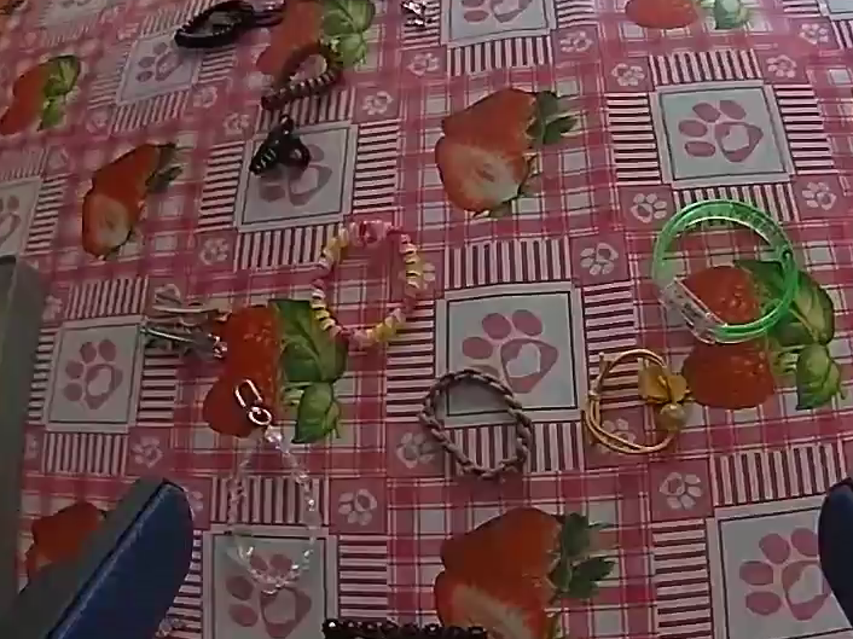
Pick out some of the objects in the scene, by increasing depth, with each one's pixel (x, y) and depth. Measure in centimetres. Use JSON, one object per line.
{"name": "clear bead chain", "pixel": [272, 564], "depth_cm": 34.3}
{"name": "green bracelet", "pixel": [703, 324], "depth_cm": 36.2}
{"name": "black hair clip", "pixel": [282, 144], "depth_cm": 43.2}

